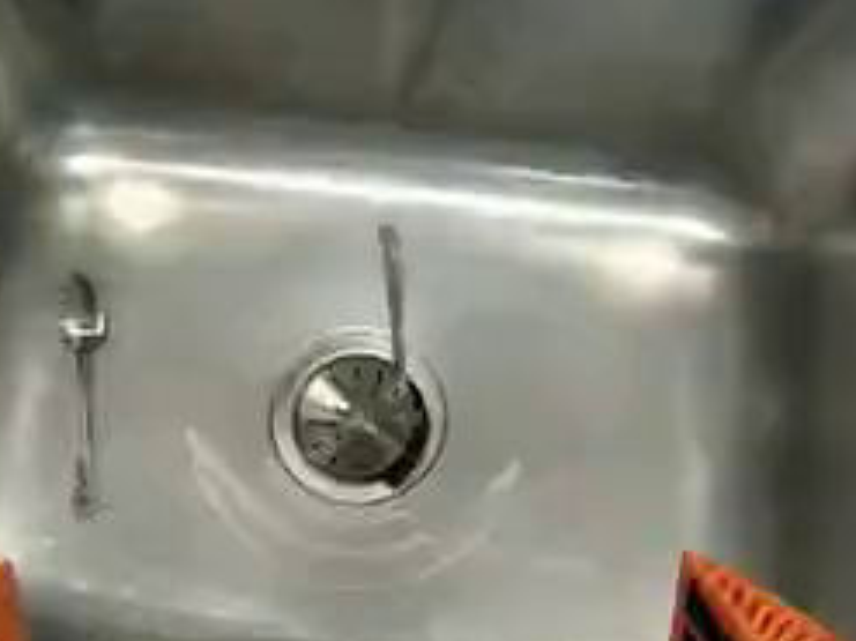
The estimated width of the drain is 10.7 cm.
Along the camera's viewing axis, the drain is 54.5 cm out.
